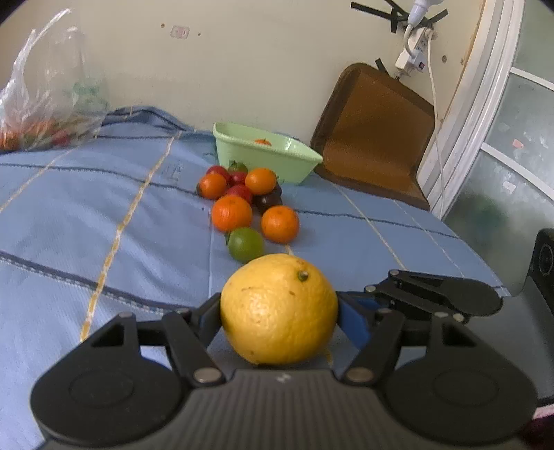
toward the blue cloth at (x=89, y=186), the camera-relative depth direction for the green basket at (x=289, y=158): closer
With respect to the green basket at (x=289, y=158), the blue cloth at (x=89, y=186) is positioned to the left in the frame.
Considering only the image's vertical axis, the way the yellow fruit at (x=279, y=305) lies from the green basket at (x=289, y=158) is down.
The vertical direction in the picture that takes the blue cloth at (x=89, y=186) to the yellow fruit at (x=279, y=305) is down.
In this picture, the yellow fruit at (x=279, y=305) is positioned, with respect to the blue cloth at (x=89, y=186), to the right.
Judged by distance to the camera, the yellow fruit at (x=279, y=305) versus the green basket at (x=289, y=158) is closer.
